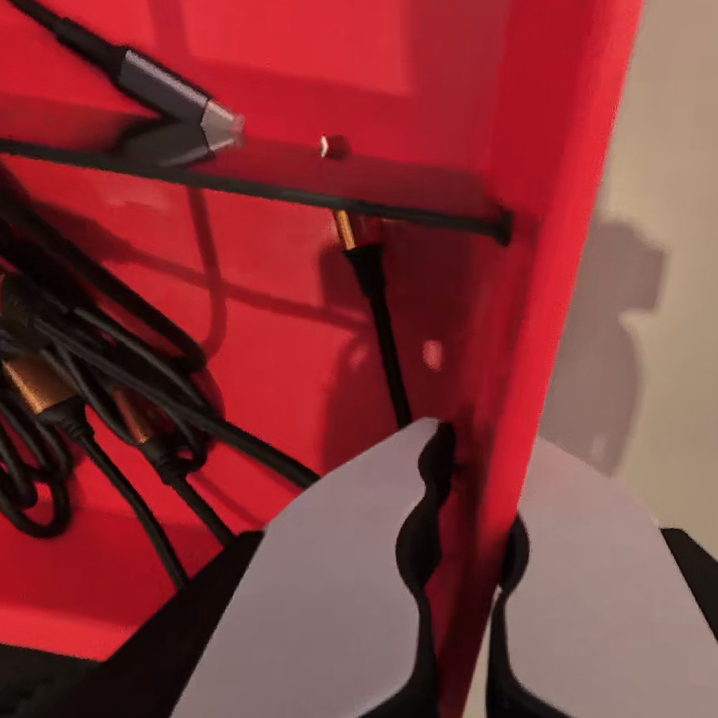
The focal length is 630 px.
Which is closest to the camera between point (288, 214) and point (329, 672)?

point (329, 672)

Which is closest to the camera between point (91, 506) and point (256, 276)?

point (256, 276)

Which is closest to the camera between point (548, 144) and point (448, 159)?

point (548, 144)

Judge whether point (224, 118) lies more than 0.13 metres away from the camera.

yes

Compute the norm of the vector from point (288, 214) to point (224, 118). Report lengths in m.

0.026 metres

